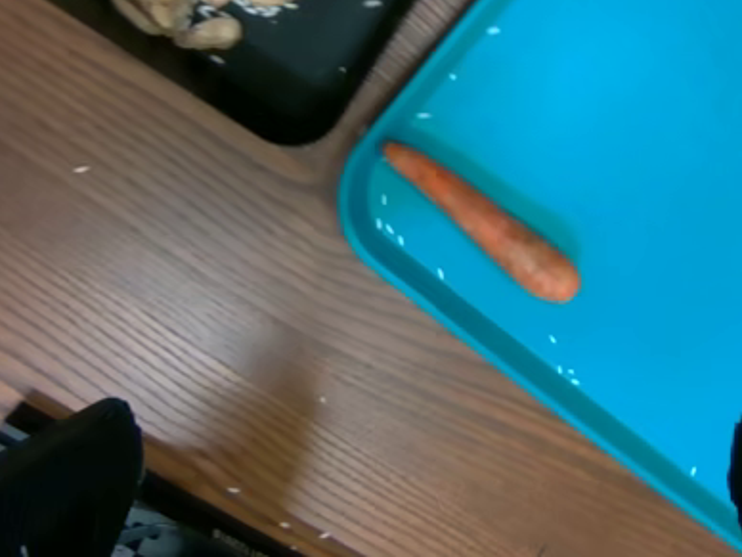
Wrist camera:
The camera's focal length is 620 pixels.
**Would you say the teal tray at (718, 89) or the black tray at (285, 79) is closer to the gripper's fingertips?**
The black tray.

**In camera terms, the target is the teal tray at (718, 89): what left/right, up/down and forward/back move should the orange carrot stick at (523, 253) make to get there?**
Right 10.6 cm / up 8.7 cm / forward 1.5 cm.

